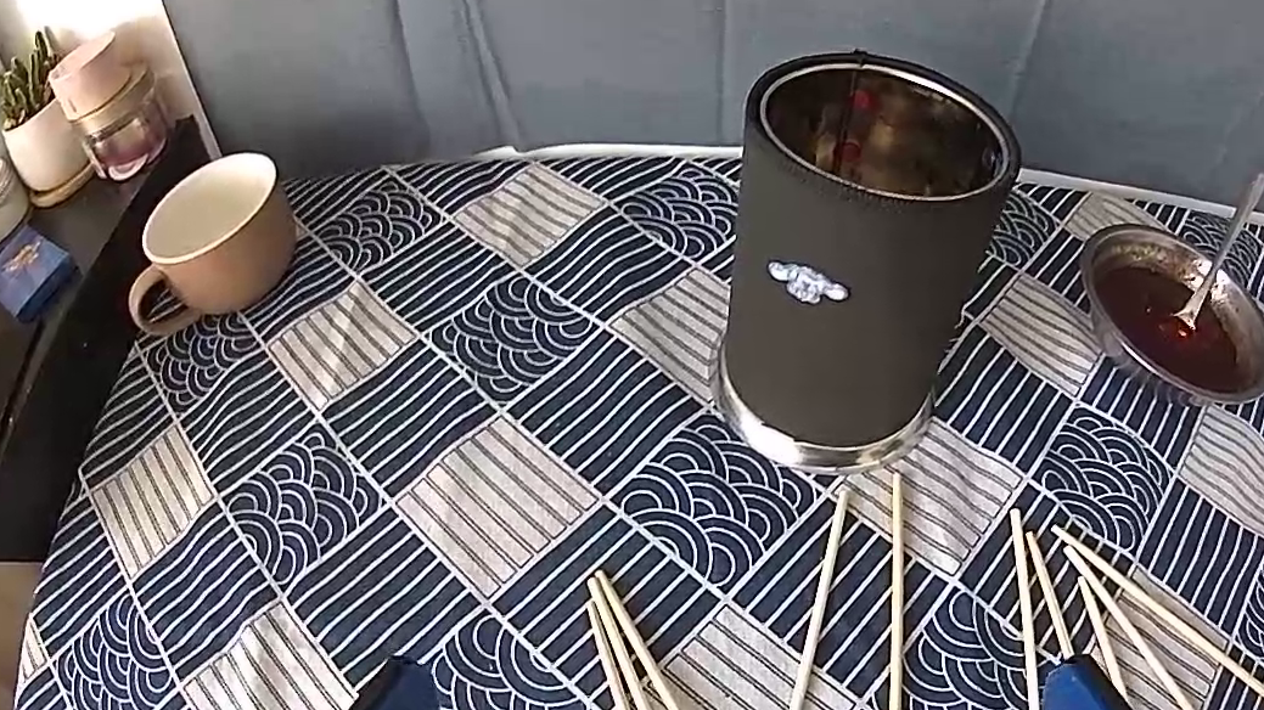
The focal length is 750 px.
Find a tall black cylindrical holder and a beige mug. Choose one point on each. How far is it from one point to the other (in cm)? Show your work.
Tall black cylindrical holder: pixel (863, 332), depth: about 28.6 cm
Beige mug: pixel (214, 212), depth: about 37.3 cm
Difference in the image plane: about 39.3 cm
Depth difference = 37.3 - 28.6 = 8.7 cm
Total distance = sqrt(difference in the image plane^2 + depth difference^2) = sqrt(39.3^2 + 8.7^2) = 40.3 cm
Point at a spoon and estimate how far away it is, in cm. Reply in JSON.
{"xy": [1256, 190], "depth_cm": 42.2}
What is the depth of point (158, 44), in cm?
34.8
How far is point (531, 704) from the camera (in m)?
0.292
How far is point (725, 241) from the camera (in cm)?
44.4
